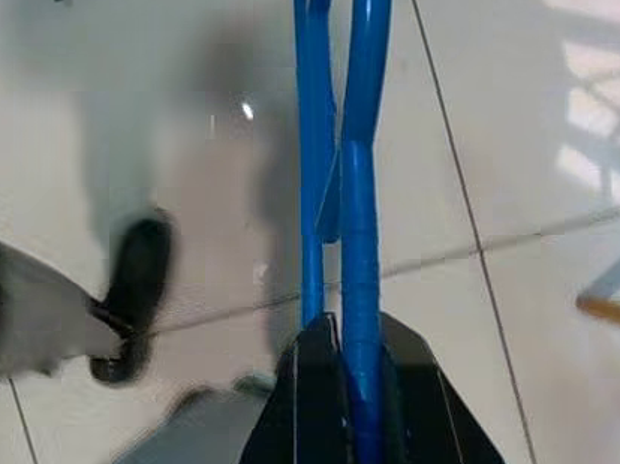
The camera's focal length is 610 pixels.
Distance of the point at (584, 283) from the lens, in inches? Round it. 25in
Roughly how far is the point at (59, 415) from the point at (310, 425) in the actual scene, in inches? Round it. 29in
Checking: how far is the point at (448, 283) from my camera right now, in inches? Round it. 25in
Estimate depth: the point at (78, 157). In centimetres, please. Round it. 70cm
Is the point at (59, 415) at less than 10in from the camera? No
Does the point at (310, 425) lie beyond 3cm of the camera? Yes
